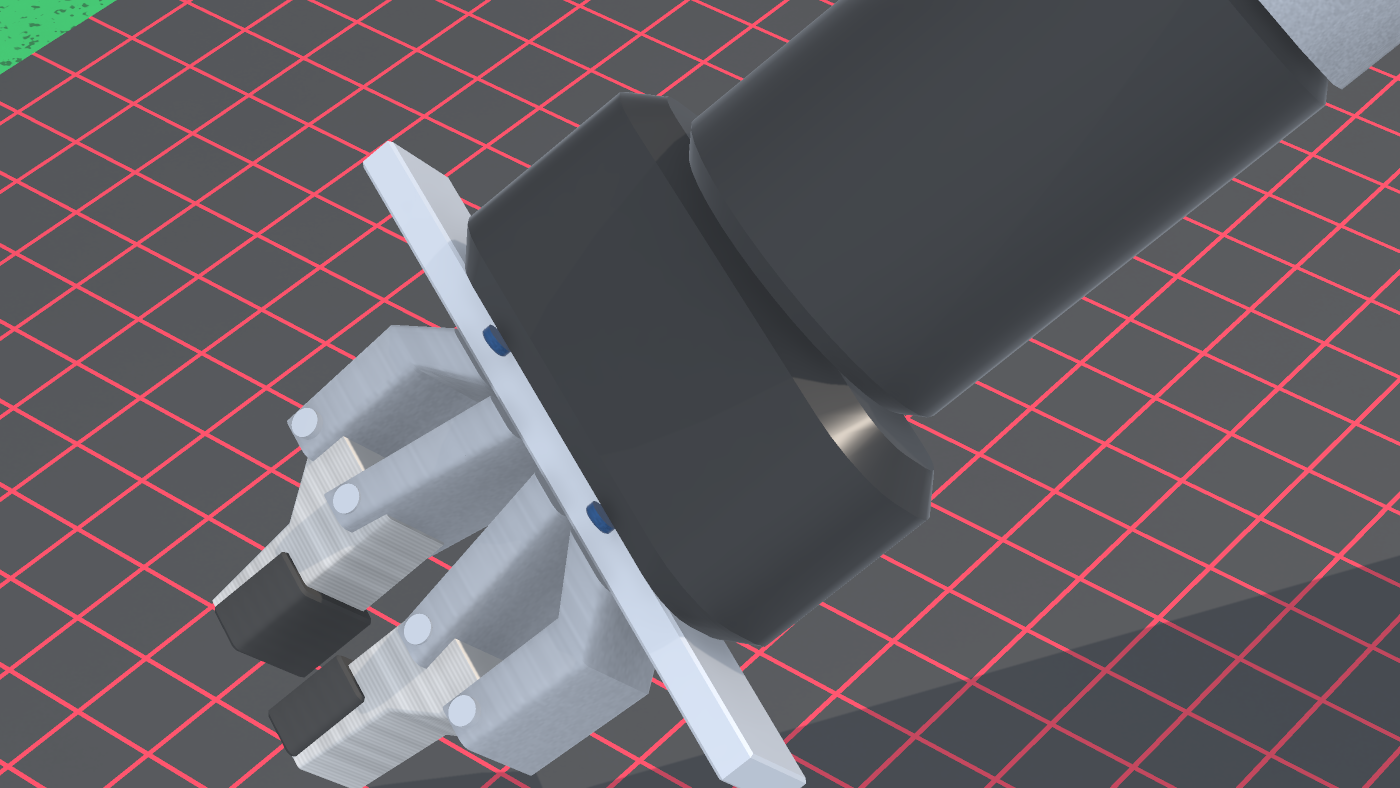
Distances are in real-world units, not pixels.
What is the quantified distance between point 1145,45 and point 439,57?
1.230 ft

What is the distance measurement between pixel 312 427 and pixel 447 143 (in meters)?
0.28

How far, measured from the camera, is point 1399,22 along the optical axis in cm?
54.2

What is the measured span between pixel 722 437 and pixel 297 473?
24.4 cm

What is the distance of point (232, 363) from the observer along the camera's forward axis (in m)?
0.81

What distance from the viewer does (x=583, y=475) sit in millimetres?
569

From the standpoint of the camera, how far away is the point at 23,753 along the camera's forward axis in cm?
72.2

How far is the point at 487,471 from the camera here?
1.907 ft

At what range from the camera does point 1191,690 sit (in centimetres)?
73.4

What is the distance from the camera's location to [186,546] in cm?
76.5

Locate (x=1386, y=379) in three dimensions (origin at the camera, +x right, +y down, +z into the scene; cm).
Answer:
(13.7, -0.3, 80.2)

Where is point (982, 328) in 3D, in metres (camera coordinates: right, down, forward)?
(0.039, -0.009, 0.551)

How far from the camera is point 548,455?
1.878ft

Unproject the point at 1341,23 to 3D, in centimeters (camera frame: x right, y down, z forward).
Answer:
(8.6, -5.0, 53.6)

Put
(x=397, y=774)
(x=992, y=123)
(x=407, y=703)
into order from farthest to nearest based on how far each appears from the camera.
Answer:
(x=397, y=774) > (x=407, y=703) > (x=992, y=123)

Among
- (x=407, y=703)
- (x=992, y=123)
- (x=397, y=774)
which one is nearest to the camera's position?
(x=992, y=123)

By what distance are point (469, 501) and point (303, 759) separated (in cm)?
4.5

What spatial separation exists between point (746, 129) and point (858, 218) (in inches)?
0.88

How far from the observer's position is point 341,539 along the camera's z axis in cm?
58.6

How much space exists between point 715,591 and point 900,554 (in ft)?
0.71

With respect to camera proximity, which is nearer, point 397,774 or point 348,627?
point 348,627

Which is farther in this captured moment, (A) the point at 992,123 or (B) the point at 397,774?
(B) the point at 397,774
